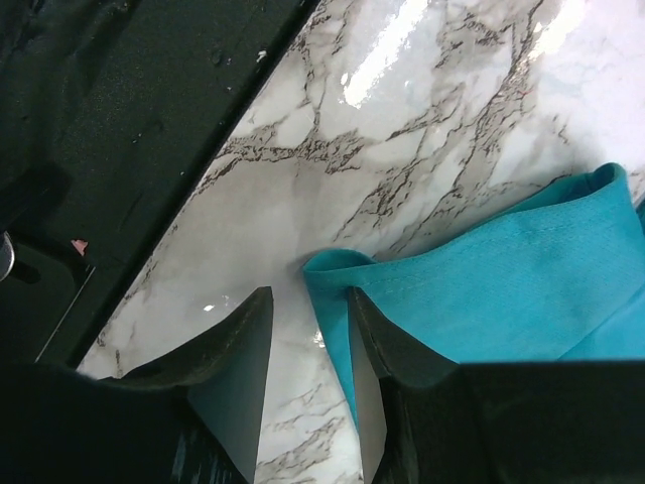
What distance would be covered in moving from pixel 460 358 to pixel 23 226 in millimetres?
181

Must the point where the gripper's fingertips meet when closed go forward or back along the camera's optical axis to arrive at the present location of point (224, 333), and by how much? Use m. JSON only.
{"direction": "back", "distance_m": 0.050}

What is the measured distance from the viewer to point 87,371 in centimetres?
15.9

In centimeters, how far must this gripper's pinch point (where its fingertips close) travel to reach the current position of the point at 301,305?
1.9

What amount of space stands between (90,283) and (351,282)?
9.8cm

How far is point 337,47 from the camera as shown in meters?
0.13

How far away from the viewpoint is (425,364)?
0.08m

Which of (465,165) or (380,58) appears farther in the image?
(465,165)

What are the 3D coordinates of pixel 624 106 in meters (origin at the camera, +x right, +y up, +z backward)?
(0.124, 0.057, -0.162)

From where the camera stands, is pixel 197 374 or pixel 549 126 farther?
pixel 549 126

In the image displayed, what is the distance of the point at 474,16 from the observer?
0.455 feet

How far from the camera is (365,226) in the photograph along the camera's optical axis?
0.522ft

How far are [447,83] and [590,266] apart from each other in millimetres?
93

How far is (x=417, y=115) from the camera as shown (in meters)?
0.15

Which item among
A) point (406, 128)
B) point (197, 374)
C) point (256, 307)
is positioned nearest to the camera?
point (197, 374)

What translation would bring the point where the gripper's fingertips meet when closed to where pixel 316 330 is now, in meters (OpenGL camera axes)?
(0.002, -0.018, -0.023)

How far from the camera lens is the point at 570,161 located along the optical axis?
16.7 centimetres

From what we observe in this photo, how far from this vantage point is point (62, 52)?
12.0 centimetres

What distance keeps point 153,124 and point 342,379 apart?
13.0 cm

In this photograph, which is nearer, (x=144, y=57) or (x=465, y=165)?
(x=144, y=57)

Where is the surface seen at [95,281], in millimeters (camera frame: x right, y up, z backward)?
(-86, -14, -147)

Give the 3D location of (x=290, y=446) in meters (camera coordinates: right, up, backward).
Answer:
(-0.017, -0.099, -0.192)

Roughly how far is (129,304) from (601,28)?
209 mm

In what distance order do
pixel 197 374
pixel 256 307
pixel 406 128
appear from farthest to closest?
pixel 406 128 > pixel 256 307 > pixel 197 374

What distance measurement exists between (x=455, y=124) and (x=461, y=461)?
0.452 feet

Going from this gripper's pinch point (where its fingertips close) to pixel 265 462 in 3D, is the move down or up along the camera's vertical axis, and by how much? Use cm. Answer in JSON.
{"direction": "down", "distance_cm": 8.8}

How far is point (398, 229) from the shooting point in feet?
0.53
